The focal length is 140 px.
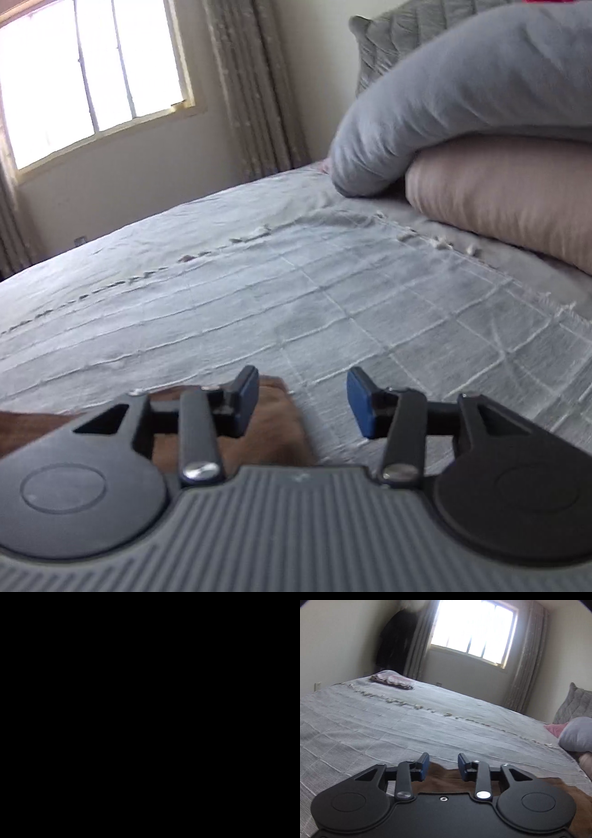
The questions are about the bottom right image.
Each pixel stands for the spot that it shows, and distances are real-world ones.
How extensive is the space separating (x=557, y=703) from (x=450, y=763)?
1915 millimetres

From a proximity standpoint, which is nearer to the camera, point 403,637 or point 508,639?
point 403,637

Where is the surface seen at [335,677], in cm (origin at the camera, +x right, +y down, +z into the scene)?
(-116.1, -48.9, 105.9)

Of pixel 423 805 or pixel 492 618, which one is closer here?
pixel 423 805

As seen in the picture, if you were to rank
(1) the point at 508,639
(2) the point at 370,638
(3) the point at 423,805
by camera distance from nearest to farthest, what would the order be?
(3) the point at 423,805 < (2) the point at 370,638 < (1) the point at 508,639

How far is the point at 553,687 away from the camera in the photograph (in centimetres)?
148.5

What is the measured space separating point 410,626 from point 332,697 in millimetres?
1802

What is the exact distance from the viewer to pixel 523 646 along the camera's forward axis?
169.6 cm

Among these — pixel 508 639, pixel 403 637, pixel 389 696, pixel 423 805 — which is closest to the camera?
pixel 423 805

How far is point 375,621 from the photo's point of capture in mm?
1260

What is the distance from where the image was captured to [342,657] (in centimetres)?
104.6

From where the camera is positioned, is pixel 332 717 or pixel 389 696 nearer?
pixel 332 717

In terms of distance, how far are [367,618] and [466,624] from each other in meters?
1.573

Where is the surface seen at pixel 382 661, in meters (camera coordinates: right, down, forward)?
(-0.890, -0.905, 1.694)

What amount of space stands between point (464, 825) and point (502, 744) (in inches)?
19.06

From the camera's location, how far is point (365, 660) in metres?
1.492

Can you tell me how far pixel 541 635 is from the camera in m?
1.551

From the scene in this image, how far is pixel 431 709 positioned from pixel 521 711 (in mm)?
2072

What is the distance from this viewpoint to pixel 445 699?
0.854 metres

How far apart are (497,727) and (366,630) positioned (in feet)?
5.939

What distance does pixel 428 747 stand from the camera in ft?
1.110

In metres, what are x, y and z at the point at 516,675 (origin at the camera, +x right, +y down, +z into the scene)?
(1.184, -0.766, 1.852)

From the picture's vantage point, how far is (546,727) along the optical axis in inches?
40.27
